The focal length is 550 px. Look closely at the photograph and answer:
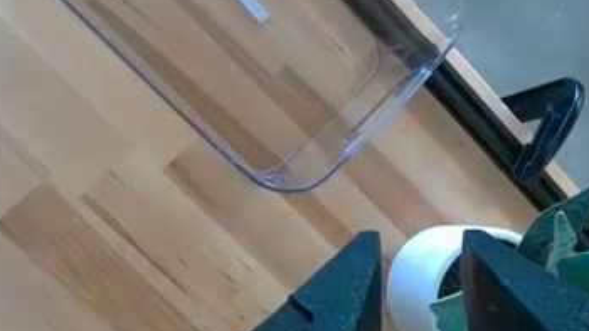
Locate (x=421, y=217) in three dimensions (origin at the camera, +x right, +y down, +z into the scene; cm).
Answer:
(9.9, 4.0, 41.2)

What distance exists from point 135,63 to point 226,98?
2.46 inches

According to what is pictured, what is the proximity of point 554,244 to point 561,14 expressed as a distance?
4.803 ft

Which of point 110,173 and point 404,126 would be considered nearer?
point 110,173

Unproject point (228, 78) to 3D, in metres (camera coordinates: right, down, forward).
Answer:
(-0.045, -0.061, 0.391)

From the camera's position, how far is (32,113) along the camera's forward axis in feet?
1.20

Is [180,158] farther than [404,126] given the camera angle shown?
No

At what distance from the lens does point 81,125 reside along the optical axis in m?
0.37

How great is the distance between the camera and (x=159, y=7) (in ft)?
1.27

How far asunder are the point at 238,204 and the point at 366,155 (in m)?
0.10

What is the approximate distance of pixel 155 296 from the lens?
370 millimetres

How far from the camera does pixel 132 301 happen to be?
0.37m

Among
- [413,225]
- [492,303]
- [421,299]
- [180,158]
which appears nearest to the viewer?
[492,303]

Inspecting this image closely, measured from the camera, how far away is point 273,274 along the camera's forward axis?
0.39 meters

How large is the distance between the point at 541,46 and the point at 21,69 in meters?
1.41

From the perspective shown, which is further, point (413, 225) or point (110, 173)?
point (413, 225)

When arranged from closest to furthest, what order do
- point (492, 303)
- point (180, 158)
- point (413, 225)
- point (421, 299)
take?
point (492, 303) → point (421, 299) → point (180, 158) → point (413, 225)

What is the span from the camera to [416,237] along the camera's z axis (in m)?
0.41

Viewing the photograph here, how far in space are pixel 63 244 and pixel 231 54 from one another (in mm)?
164

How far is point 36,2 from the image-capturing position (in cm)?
37.1

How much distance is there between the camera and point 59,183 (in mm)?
364

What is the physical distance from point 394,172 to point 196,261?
0.16 meters

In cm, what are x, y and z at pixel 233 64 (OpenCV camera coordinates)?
(-4.1, -7.1, 39.3)
